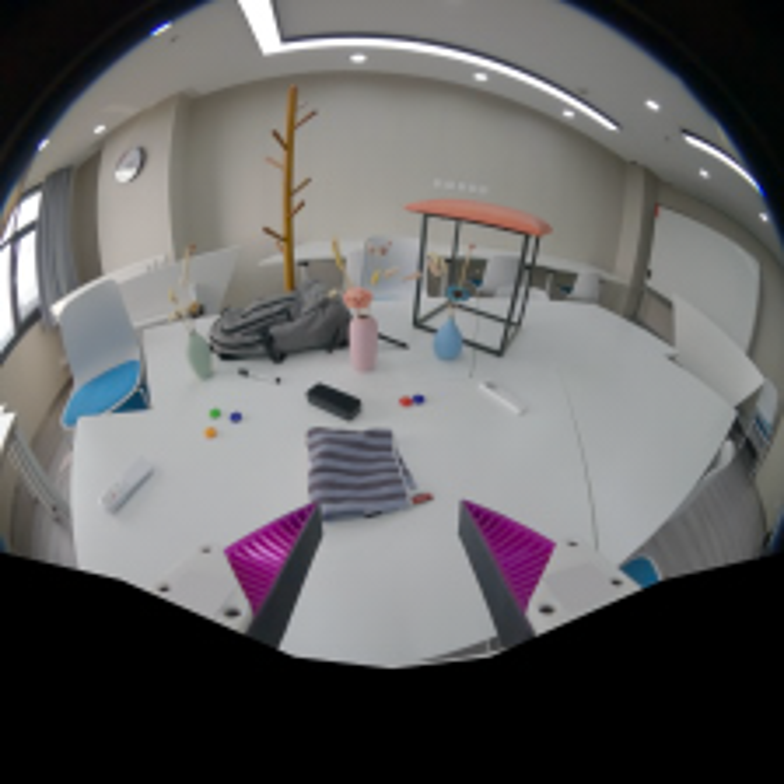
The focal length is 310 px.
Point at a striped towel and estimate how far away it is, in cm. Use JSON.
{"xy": [351, 470], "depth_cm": 52.9}
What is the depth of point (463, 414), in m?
0.719
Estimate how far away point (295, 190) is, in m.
1.114
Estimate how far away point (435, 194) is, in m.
2.495
